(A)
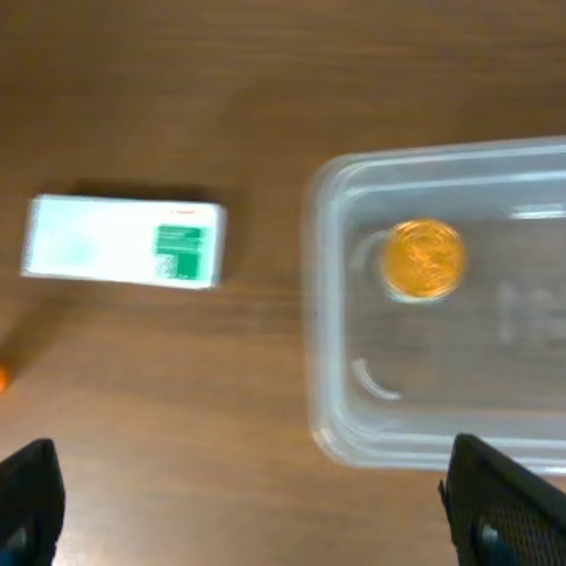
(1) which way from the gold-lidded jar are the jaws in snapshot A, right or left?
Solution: Left
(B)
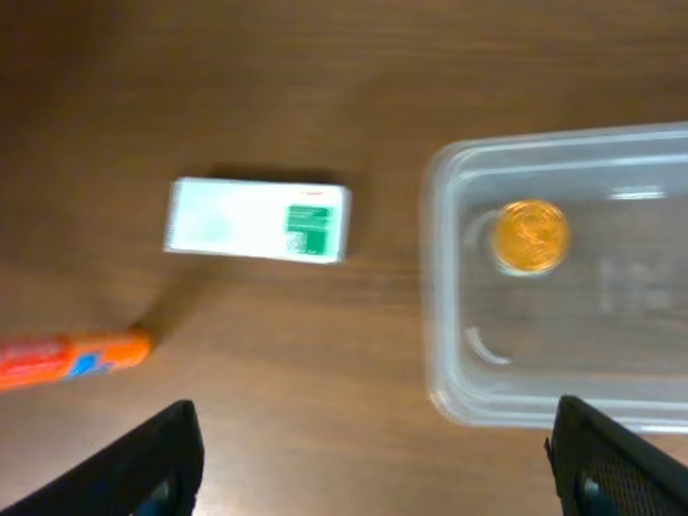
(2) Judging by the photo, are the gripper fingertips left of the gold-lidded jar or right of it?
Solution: Left
